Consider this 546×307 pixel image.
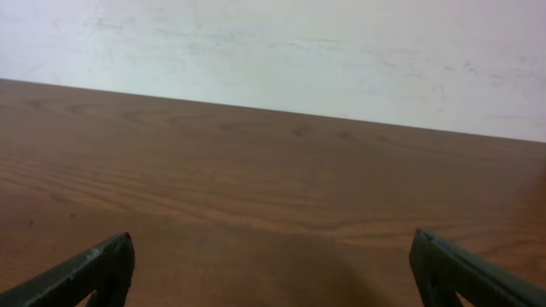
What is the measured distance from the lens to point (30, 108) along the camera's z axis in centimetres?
52.5

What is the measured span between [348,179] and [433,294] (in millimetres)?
343

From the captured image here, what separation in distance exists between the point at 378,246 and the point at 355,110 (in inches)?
13.89

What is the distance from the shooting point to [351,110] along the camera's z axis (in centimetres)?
60.5

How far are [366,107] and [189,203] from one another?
0.42 m

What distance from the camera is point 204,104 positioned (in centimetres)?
60.8

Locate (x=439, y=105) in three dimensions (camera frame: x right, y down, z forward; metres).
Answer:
(0.344, -0.099, 0.582)

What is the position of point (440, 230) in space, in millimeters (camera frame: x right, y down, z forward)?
(207, 94, 349)

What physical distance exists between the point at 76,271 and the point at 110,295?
0.02 m

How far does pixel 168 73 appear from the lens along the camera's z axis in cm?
59.2

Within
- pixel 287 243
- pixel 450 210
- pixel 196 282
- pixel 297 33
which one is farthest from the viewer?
pixel 297 33

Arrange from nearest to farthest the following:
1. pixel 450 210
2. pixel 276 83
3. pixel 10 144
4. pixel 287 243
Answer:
pixel 287 243 < pixel 450 210 < pixel 10 144 < pixel 276 83

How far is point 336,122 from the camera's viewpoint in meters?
0.59

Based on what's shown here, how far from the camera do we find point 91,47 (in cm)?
57.8

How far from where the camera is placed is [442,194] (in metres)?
0.41

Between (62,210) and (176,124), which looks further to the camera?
(176,124)

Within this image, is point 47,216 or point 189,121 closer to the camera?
point 47,216

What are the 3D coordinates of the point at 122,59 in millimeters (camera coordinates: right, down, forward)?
(-318, -198, 585)

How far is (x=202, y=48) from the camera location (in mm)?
560

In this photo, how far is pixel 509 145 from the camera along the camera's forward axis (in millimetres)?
575

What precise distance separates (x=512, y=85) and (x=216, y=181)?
1.948ft

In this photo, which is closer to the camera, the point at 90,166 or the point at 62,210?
the point at 62,210

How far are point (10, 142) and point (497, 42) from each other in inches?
33.08
